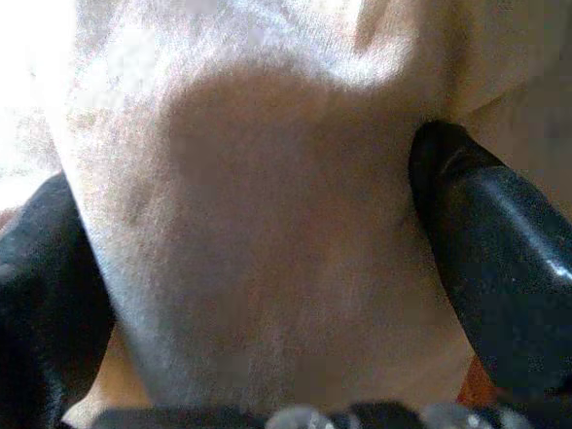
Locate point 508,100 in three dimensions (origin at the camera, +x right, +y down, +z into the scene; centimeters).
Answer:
(5.5, -2.8, 9.8)

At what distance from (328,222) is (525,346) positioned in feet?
0.124

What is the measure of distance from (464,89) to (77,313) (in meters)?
0.087

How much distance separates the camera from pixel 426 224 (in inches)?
3.36

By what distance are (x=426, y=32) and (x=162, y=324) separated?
0.226ft

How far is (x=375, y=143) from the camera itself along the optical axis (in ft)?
0.257

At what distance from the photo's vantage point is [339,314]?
0.078 meters

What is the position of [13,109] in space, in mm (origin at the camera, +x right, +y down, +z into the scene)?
(-56, -21, 78)

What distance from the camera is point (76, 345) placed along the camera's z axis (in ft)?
0.198

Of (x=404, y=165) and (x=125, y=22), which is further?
(x=404, y=165)

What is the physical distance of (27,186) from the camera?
8.0cm

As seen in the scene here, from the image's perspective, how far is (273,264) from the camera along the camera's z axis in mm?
69

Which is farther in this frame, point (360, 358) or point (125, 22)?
point (360, 358)

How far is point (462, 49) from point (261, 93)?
46mm

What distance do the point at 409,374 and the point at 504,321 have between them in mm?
35

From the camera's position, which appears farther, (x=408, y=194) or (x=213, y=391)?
(x=408, y=194)

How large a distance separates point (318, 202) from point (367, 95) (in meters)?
0.022

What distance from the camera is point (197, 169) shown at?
0.196 feet

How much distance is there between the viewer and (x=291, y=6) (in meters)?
0.069

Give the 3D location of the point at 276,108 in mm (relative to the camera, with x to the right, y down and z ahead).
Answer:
(-2, -17, 64)

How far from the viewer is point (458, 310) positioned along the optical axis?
75 mm
